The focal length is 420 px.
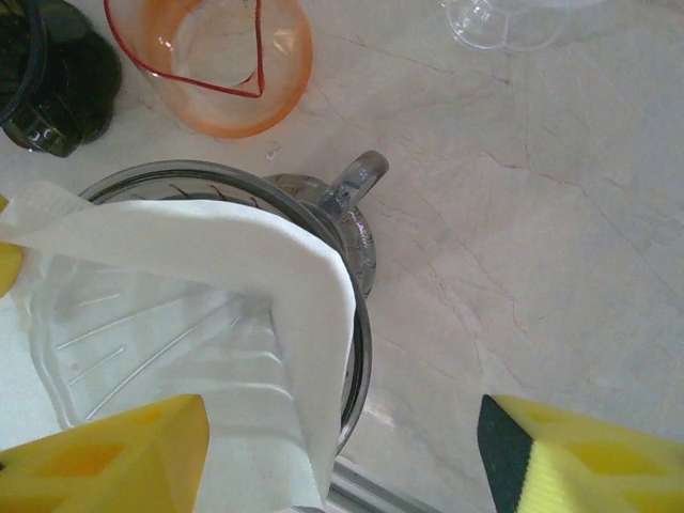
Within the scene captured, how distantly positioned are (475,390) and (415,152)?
171mm

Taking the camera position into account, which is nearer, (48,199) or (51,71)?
(48,199)

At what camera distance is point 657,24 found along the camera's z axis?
0.857ft

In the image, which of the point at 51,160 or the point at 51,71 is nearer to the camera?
the point at 51,71

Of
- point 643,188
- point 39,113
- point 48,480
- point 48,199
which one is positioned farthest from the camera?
point 643,188

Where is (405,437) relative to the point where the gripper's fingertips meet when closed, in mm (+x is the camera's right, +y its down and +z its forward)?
(48, 94, 209)

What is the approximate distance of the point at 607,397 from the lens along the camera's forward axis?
29.1cm

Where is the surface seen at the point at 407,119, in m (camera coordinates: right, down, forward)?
(0.046, -0.091, 0.275)

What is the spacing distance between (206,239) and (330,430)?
0.060m

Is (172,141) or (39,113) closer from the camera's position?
(39,113)

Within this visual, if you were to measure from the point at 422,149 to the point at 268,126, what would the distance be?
10.3 cm

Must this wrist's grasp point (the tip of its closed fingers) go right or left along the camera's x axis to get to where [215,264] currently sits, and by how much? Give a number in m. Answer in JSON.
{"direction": "left", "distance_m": 0.034}

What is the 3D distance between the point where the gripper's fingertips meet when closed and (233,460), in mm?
47

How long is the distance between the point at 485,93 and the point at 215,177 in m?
0.220

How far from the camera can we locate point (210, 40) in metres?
0.275

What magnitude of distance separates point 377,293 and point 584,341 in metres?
0.146

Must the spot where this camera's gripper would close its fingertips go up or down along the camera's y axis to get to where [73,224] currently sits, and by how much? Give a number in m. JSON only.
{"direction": "up", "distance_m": 0.043}

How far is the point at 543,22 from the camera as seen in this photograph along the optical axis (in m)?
0.264

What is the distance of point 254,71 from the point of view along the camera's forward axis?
27.6cm

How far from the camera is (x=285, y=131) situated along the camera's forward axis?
280 millimetres

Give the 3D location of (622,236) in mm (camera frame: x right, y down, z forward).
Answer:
(190, -14, 278)

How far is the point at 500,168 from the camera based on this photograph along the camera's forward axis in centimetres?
27.6

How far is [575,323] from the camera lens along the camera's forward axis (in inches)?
11.26

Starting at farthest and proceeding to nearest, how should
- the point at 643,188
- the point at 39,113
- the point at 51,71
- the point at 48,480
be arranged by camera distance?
the point at 643,188 → the point at 51,71 → the point at 39,113 → the point at 48,480

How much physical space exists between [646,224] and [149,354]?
30.6 cm

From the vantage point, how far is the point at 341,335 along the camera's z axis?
0.106m

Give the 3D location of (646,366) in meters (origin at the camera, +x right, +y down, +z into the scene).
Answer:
(0.213, 0.075, 0.287)
